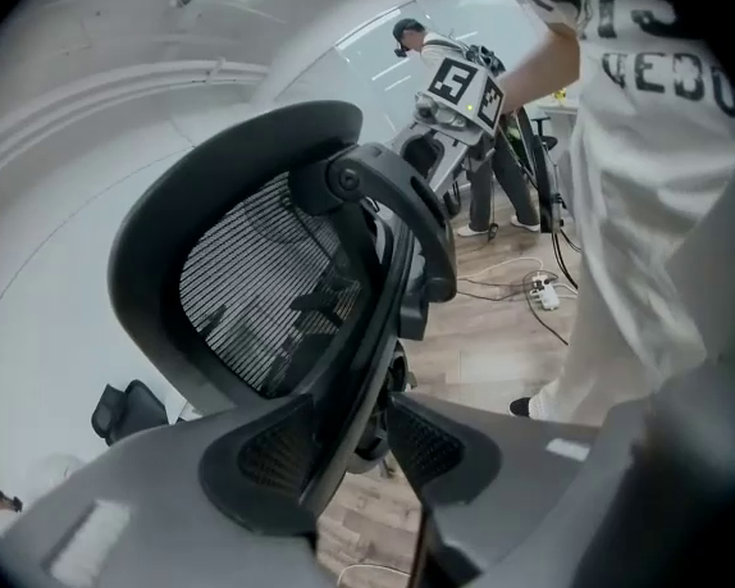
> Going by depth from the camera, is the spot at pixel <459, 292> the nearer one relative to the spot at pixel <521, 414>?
No
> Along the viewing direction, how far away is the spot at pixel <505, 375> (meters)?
0.796
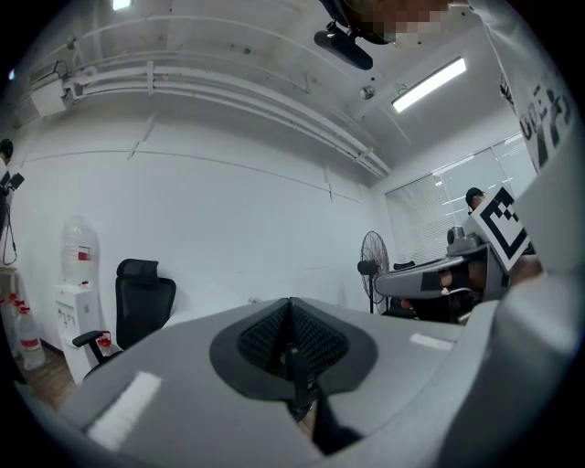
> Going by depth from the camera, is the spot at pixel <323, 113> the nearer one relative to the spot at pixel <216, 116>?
No
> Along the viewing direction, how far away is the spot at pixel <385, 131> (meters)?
2.390
